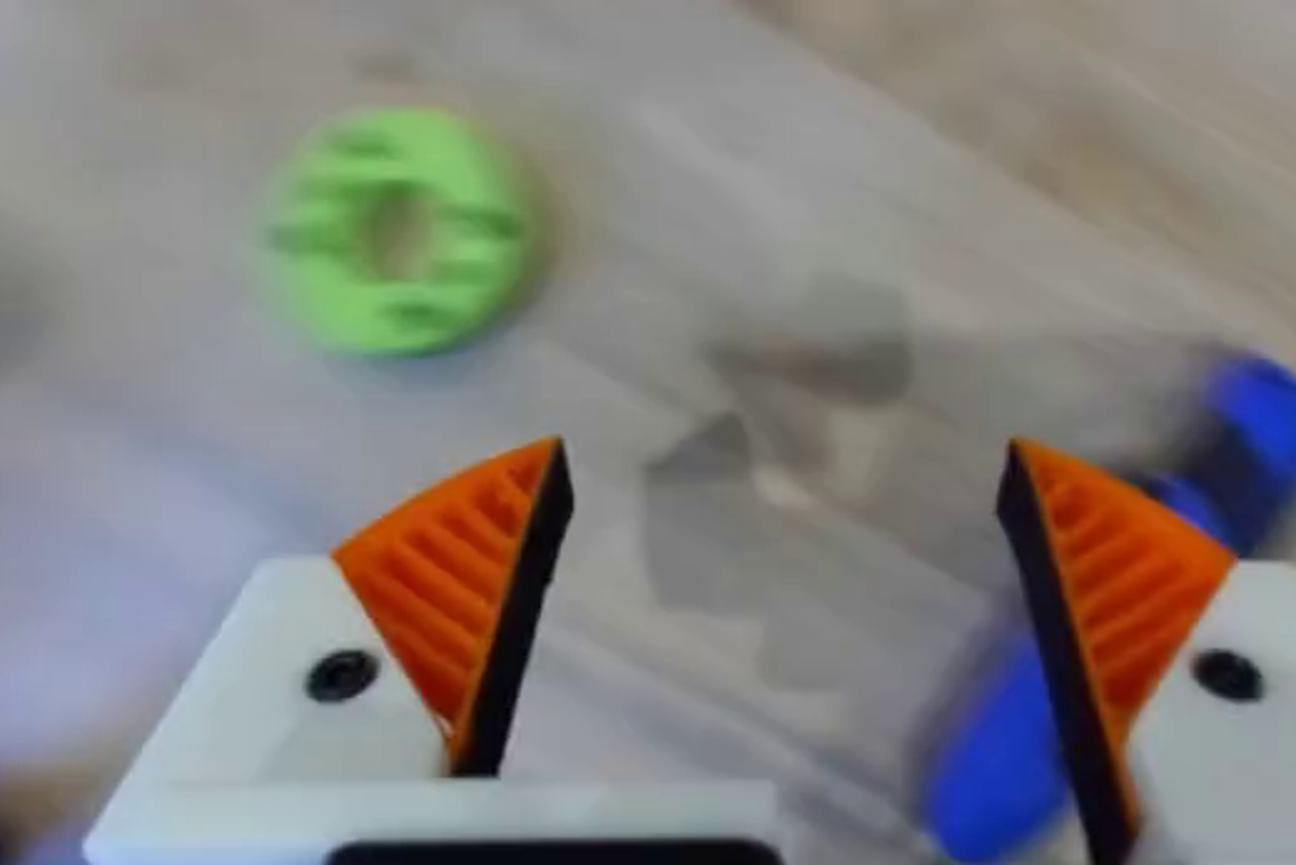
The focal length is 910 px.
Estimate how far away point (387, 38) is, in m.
0.348
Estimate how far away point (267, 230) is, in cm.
35.2
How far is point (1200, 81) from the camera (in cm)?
33.5
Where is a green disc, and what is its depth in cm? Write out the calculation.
Position in the image: (402, 238)
Opposite edges: (403, 110), (403, 352)
Span in pixels = 352 - 110 = 242 px
Physical span ≈ 8.8 cm
Depth = focal length * physical span / span in pixels = 910 * 8.8 / 242 = 33.1 cm
